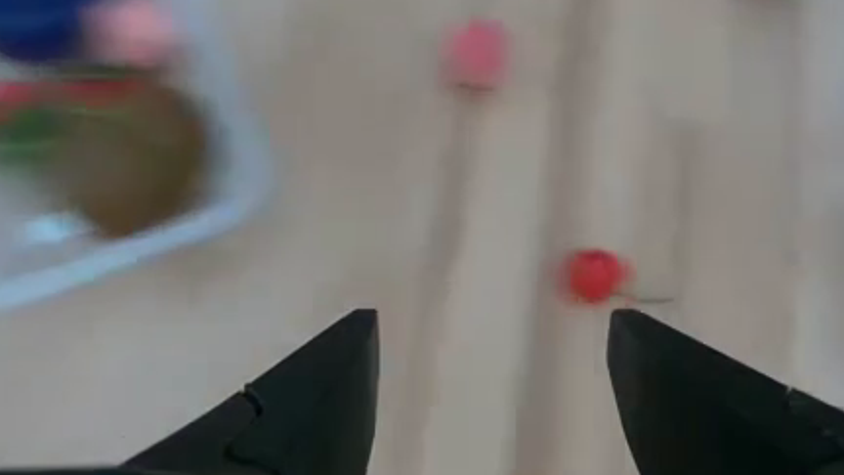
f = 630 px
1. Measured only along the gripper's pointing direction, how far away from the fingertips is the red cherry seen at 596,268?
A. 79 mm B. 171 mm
B. 171 mm
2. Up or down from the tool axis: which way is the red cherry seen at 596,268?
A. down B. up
A. down
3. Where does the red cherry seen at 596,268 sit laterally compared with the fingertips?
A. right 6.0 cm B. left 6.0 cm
A. right 6.0 cm
